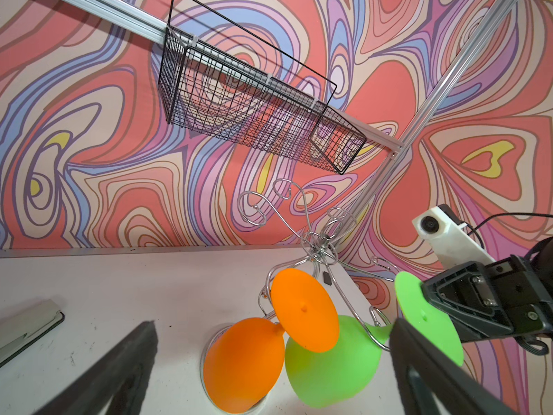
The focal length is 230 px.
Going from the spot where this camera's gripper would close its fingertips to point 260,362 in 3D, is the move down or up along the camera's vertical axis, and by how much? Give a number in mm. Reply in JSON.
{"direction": "down", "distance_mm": 103}

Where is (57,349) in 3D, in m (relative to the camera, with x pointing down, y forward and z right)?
(0.215, 0.365, -0.356)

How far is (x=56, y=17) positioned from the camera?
0.32 meters

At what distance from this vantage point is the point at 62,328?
0.39 metres

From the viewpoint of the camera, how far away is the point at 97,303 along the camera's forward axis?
44.0cm

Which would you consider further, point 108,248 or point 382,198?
point 382,198

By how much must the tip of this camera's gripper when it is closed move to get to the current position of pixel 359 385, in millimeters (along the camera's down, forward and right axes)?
(120, 147, 88)

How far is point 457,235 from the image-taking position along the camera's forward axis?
29.0 centimetres

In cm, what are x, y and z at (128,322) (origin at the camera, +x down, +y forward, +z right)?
(20.7, 44.0, -28.7)

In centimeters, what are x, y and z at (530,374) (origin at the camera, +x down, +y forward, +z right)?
(36.4, 56.6, 58.8)

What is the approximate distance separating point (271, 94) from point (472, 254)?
432mm

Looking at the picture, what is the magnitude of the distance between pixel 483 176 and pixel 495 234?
5.86 inches

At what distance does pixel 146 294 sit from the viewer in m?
0.49

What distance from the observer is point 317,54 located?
1.745ft

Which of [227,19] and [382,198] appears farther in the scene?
[382,198]

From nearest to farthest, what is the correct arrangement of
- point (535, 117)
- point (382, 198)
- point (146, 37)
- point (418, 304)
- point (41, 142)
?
point (418, 304) → point (146, 37) → point (41, 142) → point (535, 117) → point (382, 198)

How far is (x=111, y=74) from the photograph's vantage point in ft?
1.25

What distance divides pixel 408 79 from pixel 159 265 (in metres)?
0.84

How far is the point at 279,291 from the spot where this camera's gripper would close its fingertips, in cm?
12.2

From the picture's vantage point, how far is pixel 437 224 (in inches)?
11.91

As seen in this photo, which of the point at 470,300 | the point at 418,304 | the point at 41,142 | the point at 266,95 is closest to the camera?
the point at 418,304

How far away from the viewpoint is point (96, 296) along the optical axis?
1.468 ft

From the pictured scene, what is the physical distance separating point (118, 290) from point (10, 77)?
380 mm

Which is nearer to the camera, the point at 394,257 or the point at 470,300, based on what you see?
the point at 470,300

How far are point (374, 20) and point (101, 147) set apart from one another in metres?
0.66

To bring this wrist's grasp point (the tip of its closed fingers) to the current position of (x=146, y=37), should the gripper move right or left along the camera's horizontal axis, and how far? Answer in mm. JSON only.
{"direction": "left", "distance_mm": 194}

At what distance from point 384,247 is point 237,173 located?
0.60 metres
